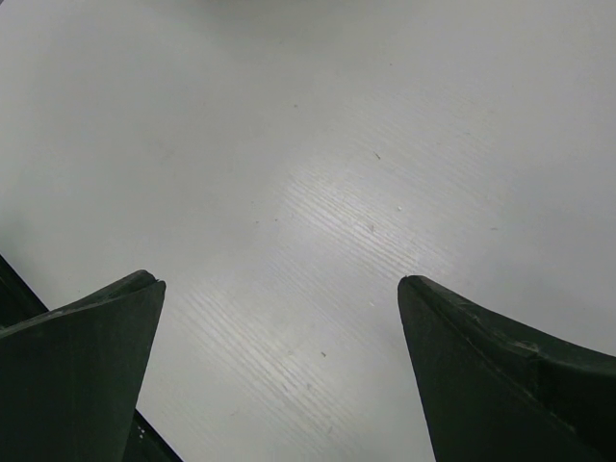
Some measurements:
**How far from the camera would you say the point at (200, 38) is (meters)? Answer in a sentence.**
Looking through the camera, the point at (200, 38) is about 0.420 m away.

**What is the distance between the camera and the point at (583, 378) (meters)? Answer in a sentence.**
From the viewpoint of this photo, the point at (583, 378) is 0.063 m away.

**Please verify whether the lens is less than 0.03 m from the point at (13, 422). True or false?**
False.

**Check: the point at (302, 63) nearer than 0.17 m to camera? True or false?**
False.

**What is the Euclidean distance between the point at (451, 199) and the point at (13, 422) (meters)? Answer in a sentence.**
The distance of the point at (451, 199) from the point at (13, 422) is about 0.322 m.

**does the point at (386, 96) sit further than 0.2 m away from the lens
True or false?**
True.

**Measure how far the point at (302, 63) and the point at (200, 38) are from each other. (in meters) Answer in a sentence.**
The estimated distance from the point at (200, 38) to the point at (302, 63) is 0.117 m.

